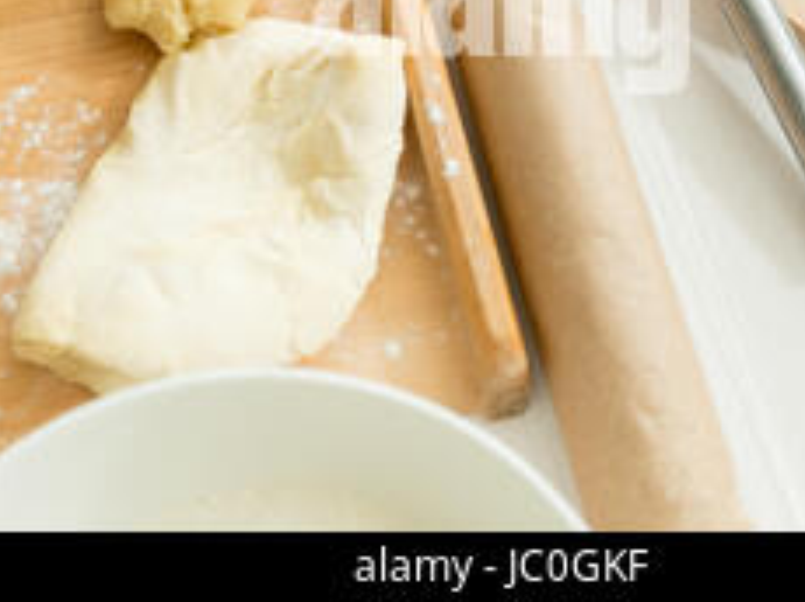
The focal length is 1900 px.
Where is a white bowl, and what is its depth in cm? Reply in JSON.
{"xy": [260, 463], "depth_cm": 53.0}
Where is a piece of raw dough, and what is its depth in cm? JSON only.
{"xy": [225, 211], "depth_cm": 59.4}
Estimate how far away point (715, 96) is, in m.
0.658
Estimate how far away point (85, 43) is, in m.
0.630
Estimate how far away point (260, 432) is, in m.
0.522
